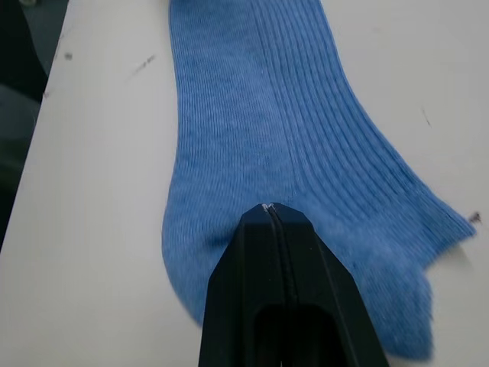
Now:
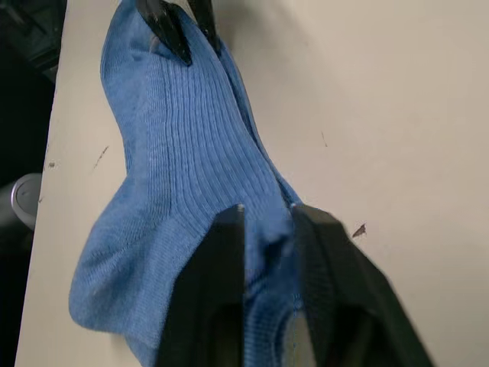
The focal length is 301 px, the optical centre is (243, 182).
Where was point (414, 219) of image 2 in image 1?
out of view
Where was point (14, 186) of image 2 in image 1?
out of view
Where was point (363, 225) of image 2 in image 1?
[477, 214]
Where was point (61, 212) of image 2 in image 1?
[80, 116]
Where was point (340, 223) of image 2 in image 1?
on the gripper
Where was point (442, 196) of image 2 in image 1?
out of view
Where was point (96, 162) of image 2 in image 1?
[137, 70]
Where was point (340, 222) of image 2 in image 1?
on the gripper
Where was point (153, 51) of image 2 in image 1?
out of view
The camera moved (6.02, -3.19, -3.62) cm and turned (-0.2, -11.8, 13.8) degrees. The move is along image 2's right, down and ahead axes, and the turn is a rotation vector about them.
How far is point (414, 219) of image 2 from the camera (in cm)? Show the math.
In image 1: out of view, so can't triangulate
Estimated depth ≈ 12.7 cm
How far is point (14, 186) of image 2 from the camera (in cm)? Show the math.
In image 1: out of view, so can't triangulate
Estimated depth ≈ 31.9 cm
